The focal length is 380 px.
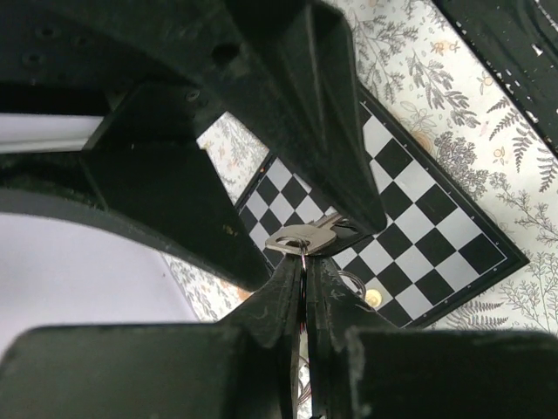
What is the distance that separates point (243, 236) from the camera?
0.178m

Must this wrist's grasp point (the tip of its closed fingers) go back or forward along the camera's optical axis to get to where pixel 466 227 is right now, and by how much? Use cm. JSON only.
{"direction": "forward", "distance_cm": 23.6}

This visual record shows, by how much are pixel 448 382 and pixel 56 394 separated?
0.104 ft

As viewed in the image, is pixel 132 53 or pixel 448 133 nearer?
pixel 132 53

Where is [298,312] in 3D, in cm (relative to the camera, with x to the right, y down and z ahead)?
(0.5, 2.5, 9.3)

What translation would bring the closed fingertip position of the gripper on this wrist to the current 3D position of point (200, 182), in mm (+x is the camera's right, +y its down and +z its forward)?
(-48, -33, 28)

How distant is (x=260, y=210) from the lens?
585 mm

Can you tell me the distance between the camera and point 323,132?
0.116m

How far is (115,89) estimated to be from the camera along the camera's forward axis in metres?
0.128

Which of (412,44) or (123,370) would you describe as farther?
(412,44)

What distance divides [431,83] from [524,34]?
3.76 inches

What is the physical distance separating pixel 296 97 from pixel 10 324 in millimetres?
747

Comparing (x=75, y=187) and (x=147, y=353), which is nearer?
(x=147, y=353)

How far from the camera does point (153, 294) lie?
2.718ft

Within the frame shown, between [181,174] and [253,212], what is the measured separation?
0.426 m

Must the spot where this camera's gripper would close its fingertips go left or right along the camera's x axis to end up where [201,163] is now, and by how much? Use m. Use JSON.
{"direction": "left", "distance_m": 0.049}

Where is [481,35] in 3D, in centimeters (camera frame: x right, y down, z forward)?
(20.0, -17.2, 35.1)

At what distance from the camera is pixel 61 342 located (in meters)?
0.034

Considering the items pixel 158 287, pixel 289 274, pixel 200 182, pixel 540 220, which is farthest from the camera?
pixel 158 287

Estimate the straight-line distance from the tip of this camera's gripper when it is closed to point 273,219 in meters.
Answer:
0.422

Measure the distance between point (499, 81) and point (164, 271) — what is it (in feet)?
2.444

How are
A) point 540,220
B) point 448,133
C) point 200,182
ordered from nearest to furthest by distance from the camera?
point 200,182
point 540,220
point 448,133

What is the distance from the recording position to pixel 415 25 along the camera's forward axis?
39.2cm

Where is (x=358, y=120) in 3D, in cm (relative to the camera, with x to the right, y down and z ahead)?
(2.9, -3.3, 13.5)

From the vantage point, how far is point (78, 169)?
0.140 metres

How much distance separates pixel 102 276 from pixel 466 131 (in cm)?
72.1

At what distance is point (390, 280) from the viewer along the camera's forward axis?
18.13 inches
